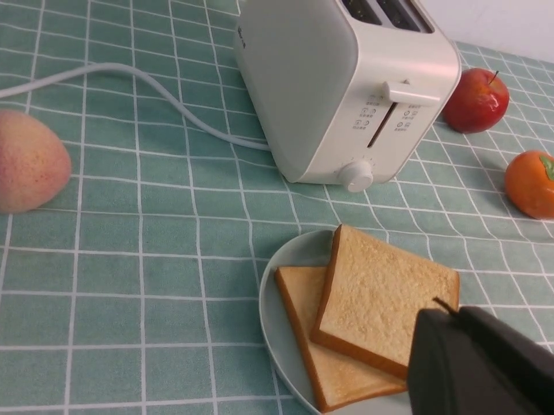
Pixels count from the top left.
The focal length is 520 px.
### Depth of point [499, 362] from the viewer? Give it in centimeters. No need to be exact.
approx. 9 centimeters

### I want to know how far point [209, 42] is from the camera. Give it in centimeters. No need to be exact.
approx. 60 centimeters

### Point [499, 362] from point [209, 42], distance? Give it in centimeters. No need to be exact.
approx. 57 centimeters

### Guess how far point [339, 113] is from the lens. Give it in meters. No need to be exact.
approx. 0.43 meters

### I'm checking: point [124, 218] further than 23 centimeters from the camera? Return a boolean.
true

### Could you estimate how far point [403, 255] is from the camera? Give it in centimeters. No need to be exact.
approx. 45 centimeters

